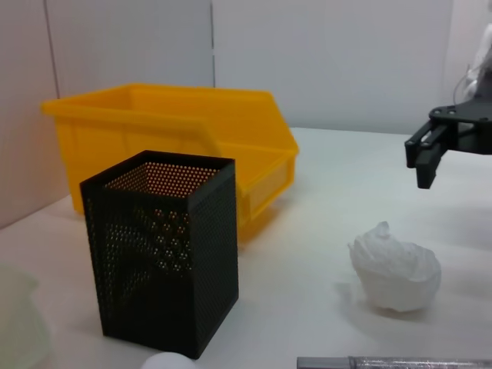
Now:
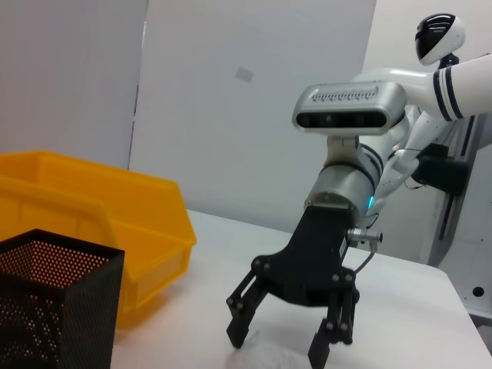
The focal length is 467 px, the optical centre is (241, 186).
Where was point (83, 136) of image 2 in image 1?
[167, 65]
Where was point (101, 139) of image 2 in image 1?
[184, 67]
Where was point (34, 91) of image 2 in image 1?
[114, 24]
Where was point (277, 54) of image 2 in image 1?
out of view
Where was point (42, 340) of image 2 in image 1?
[173, 251]
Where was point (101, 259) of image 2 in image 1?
[213, 171]
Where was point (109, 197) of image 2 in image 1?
[204, 118]
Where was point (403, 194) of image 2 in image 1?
out of view
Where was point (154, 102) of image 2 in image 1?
[229, 19]
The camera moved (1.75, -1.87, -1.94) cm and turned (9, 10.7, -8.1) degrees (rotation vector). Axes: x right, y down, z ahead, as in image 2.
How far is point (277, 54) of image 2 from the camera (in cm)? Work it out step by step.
Same point in image 1: out of view, so can't triangulate
Depth by eye ≈ 84.1 cm
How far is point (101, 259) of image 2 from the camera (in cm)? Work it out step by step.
Same point in image 1: (213, 171)
Lens distortion: small
Without the rotation = (213, 171) rotated by (-9, -10.7, 8.1) degrees = (120, 235)
Disparity in y = 235 - 259 = -24 px
Pixels from centre = 235 - 186 = 49 px
Depth = (focal length × move down - pixels from centre × move ahead) / disparity = (467 × (-1.87) - 49 × (-1.94)) / (-24) = (-873.29 - (-95.06)) / (-24) = -778.23 / (-24) = 32.4 cm
